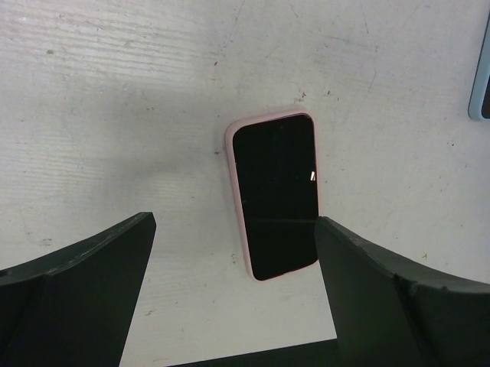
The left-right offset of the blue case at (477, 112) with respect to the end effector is 24.3 cm right.
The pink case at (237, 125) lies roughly 10.3 cm from the fingertips.
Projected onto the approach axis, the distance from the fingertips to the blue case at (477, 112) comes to 17.5 cm.
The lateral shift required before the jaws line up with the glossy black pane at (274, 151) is 2.8 cm right.
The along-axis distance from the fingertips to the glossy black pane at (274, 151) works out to 9.4 cm.
